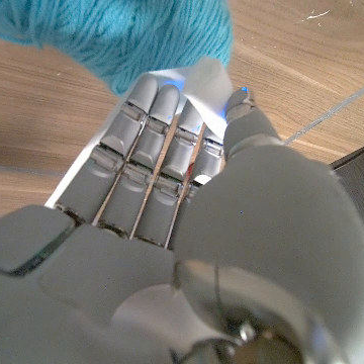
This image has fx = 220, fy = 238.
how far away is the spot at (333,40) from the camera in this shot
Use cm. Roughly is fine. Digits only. 30
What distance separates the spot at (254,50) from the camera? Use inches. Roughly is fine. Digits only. 11
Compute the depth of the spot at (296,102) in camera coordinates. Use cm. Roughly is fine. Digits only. 39
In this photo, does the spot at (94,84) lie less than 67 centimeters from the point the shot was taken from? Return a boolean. True
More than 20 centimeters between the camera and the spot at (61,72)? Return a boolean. True
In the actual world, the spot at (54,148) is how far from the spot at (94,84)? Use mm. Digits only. 156
